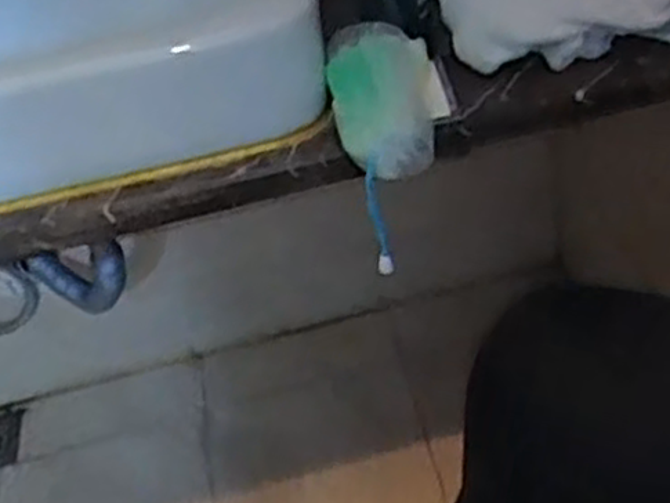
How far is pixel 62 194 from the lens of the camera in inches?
28.38

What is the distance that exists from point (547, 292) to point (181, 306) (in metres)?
0.901

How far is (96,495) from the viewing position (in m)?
1.402

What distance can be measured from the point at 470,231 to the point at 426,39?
718mm

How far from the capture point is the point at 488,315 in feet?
4.912

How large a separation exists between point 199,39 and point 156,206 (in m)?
0.125

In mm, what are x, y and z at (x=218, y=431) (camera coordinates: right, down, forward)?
(-158, 250, 1377)

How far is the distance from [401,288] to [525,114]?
2.535 feet

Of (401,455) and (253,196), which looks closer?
(253,196)

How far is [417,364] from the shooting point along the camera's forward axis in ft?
4.868

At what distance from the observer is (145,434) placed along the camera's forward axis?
1450 mm

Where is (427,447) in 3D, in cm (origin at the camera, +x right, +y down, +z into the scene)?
(12.4, 25.7, 128.1)

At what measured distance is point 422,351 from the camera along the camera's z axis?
4.870 ft

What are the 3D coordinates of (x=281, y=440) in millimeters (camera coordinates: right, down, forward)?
(-73, 264, 1385)

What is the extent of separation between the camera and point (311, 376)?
1424 millimetres

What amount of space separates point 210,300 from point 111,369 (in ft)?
0.673

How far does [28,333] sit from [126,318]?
13.6 cm

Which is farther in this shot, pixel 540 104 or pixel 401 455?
pixel 401 455

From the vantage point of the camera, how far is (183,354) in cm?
147.3

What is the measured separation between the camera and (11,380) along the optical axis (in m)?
1.470
